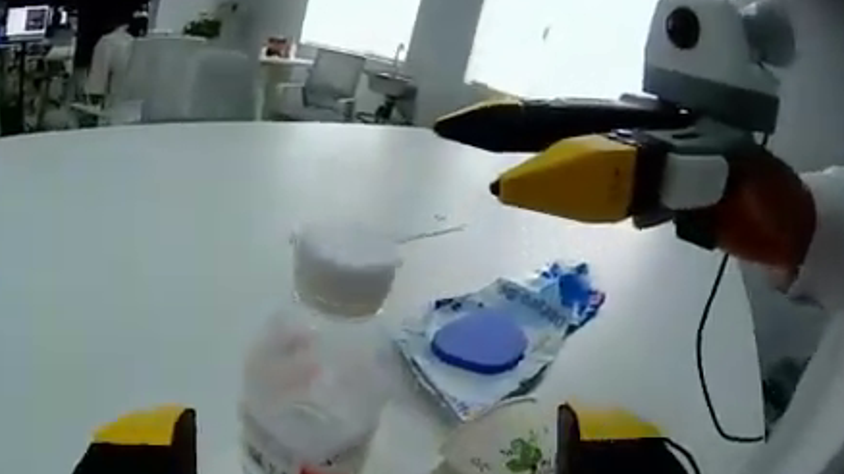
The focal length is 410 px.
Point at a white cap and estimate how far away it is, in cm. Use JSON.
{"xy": [345, 261], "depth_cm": 11.6}
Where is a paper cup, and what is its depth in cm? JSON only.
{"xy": [503, 453], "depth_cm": 19.9}
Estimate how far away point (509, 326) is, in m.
0.394
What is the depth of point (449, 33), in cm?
288.8
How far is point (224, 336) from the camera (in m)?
0.311
